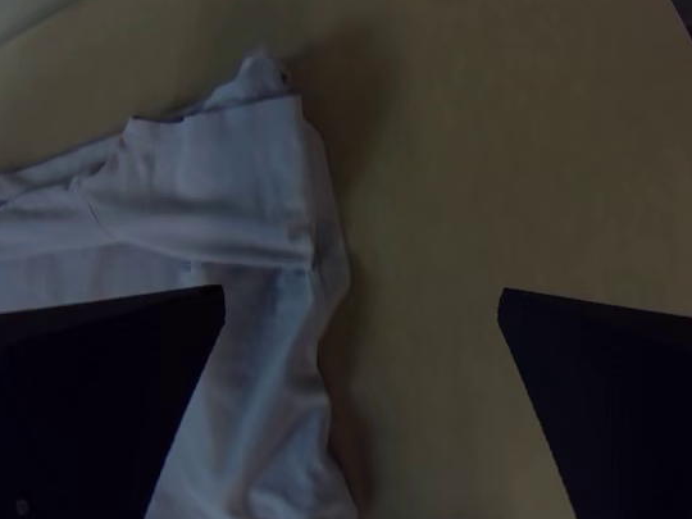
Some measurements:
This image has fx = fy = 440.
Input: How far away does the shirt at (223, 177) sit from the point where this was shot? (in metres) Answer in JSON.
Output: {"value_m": 0.276}
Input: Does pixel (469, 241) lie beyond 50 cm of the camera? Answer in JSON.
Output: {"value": false}
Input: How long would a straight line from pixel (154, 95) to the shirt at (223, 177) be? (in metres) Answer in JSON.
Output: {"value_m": 0.137}
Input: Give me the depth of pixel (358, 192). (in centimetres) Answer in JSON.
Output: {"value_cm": 29.3}
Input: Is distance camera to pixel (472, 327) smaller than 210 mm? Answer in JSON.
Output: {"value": false}
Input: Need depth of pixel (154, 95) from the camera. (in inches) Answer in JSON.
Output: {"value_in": 13.3}
